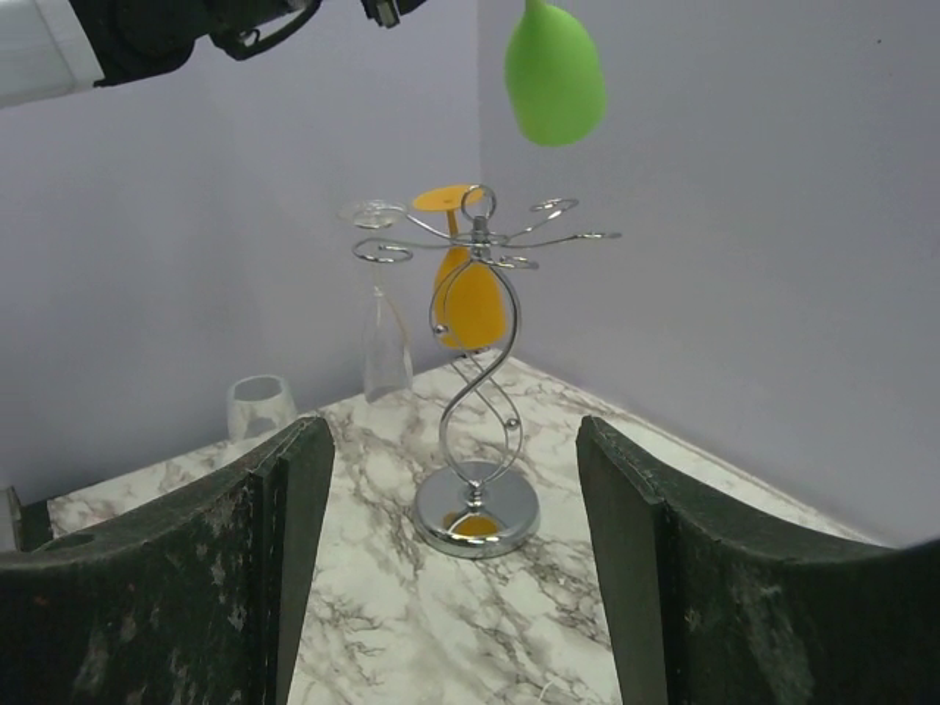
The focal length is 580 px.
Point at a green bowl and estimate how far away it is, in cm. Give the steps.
Location: (554, 75)
Edge pixels: (506, 83), (599, 60)
Size in the image = √((599 - 506)² + (83 - 60)²) = 96 px
Actual size ≈ 7.5 cm
Depth = focal length · actual size / size in the image = 580 · 7.5 / 96 = 45.3 cm
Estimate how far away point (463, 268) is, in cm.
55.8
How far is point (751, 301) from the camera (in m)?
0.677
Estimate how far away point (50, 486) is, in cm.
71.5
